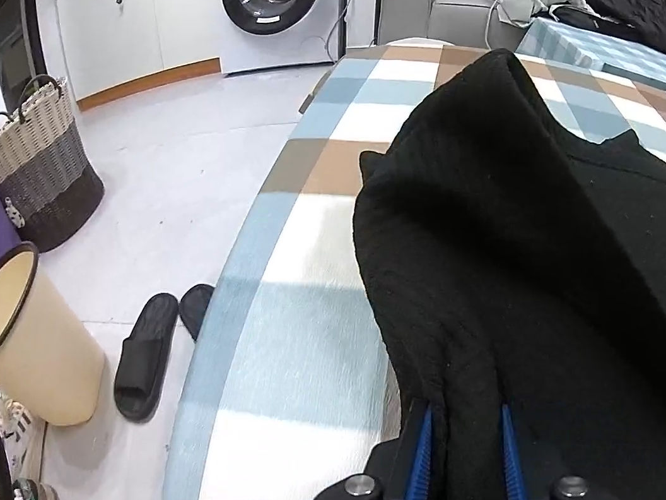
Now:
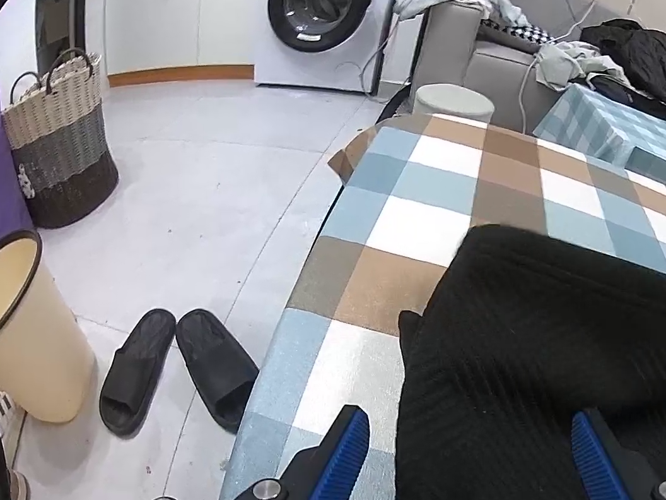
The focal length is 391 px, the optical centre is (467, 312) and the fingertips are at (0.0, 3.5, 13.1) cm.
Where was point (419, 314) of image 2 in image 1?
[379, 153]
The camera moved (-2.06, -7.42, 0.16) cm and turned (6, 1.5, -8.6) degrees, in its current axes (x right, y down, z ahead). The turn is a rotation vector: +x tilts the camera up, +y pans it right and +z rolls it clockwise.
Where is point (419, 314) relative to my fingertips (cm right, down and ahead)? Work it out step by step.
Same point in image 1: (379, 153)
Lens distortion: too large to triangulate
Depth by eye ≈ 24.9 cm
Right of the camera = (x − centre x) × depth ÷ focal length = (419 − 467) × 24.9 ÷ 391 = -3.1 cm
Down from the camera = (y − centre y) × depth ÷ focal length = (314 − 312) × 24.9 ÷ 391 = 0.1 cm
Offset = (right, down, depth) − fingertips = (-3.1, 0.1, 24.9) − (0.0, 3.5, 13.1) = (-3.1, -3.4, 11.8) cm
Between the fingers? no
